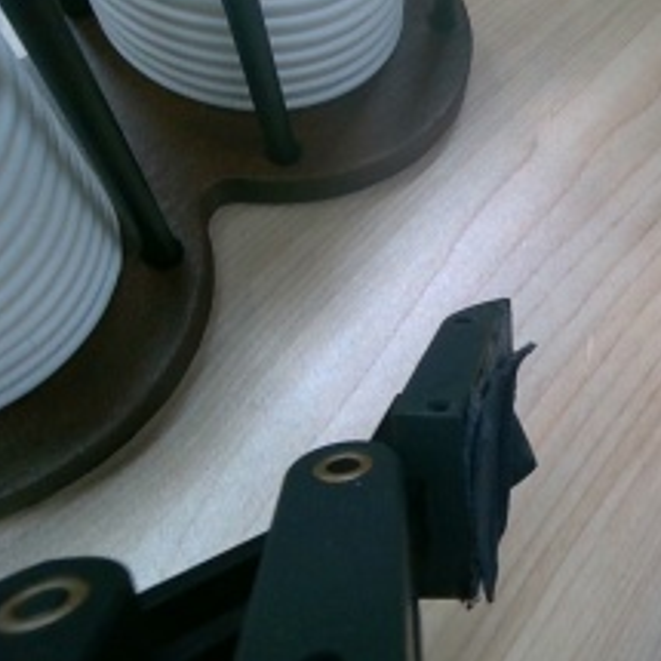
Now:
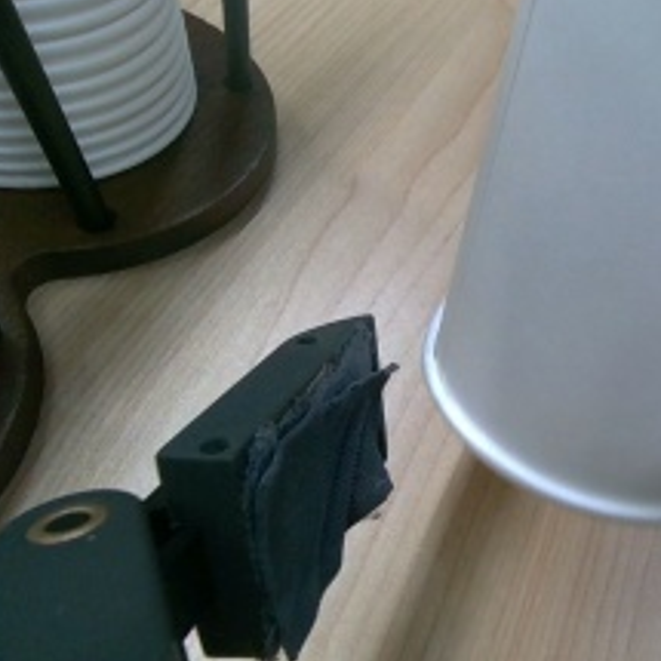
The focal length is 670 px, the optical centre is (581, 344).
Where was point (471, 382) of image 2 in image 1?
moved
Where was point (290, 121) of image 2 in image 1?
[483, 64]
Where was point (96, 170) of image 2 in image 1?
[292, 101]
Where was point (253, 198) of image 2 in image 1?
[431, 145]
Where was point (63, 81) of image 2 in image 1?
[275, 14]
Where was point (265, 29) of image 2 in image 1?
out of view
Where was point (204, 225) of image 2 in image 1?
[380, 170]
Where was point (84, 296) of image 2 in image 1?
[260, 223]
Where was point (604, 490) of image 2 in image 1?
moved
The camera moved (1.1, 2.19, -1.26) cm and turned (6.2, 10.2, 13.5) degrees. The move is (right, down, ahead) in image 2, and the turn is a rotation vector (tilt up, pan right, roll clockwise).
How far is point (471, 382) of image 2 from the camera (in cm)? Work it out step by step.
Same point in image 1: it moved, so can't triangulate
Depth ≈ 11.7 cm
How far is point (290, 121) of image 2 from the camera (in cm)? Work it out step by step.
Same point in image 1: (483, 64)
Lens distortion: small
With the camera's turn undone = (483, 64) rotated by (-6.2, -10.2, -13.5) degrees = (307, 178)
Parallax in y = 178 − 121 = 57 px
Pixels from centre = 178 − 344 = -166 px
Depth = (focal length × move down − pixels from centre × move ahead) ÷ parallax = (670 × 2.19 − (-166) × (-1.26)) ÷ 57 = (1467.3 − 209.16) ÷ 57 = 1258.14 ÷ 57 = 22.1 cm
